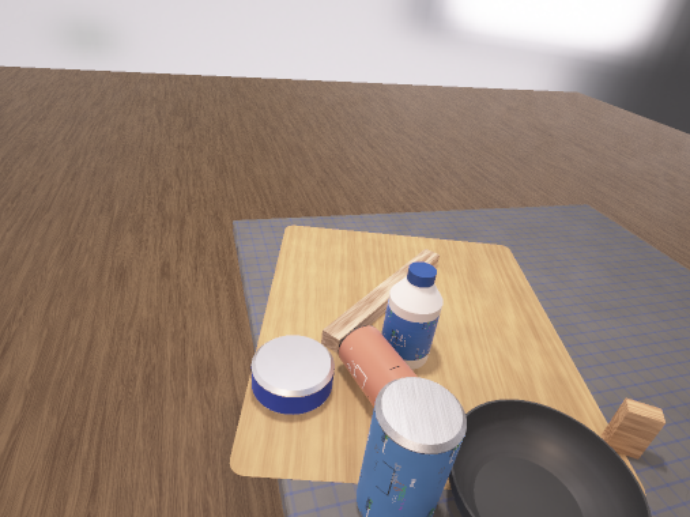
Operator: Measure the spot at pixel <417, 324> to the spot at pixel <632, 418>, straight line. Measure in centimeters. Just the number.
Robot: 21.8
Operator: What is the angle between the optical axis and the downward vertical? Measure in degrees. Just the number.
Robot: 57
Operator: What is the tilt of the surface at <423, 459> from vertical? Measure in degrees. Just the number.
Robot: 2
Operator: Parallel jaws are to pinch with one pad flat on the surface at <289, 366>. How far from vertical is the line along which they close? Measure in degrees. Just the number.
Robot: 0
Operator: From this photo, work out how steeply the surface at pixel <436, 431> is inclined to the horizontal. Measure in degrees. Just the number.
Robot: 0
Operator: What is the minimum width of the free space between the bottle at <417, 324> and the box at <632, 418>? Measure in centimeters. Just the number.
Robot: 19.2
